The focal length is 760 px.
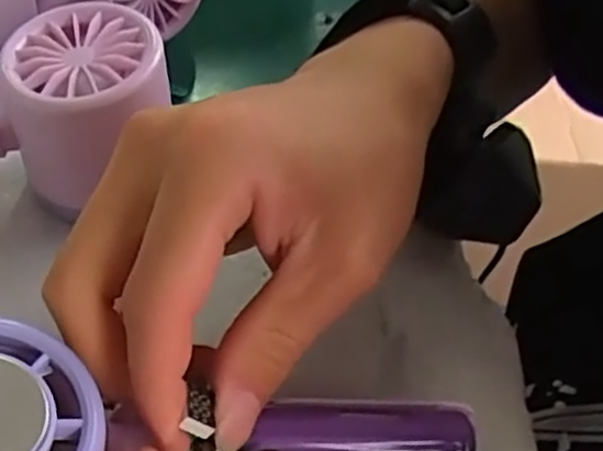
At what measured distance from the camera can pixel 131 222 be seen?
0.598ft

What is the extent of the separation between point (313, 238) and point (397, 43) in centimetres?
9.2

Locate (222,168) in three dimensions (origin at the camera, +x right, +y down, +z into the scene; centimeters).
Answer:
(-1.8, -1.3, 17.4)

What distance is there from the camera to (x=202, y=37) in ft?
1.288

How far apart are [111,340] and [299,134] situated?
0.221 feet

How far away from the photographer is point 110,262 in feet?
0.596

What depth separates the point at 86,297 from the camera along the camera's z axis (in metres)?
0.180

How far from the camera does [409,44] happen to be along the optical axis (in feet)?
0.851

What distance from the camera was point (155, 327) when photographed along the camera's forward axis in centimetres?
17.1

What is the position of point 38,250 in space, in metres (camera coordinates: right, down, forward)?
(-0.093, 0.008, 0.259)

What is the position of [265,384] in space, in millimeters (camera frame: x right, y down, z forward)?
(-9, 39, 187)

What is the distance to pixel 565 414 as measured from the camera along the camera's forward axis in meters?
0.351

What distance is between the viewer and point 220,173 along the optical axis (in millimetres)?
174

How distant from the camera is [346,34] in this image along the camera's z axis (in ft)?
0.927
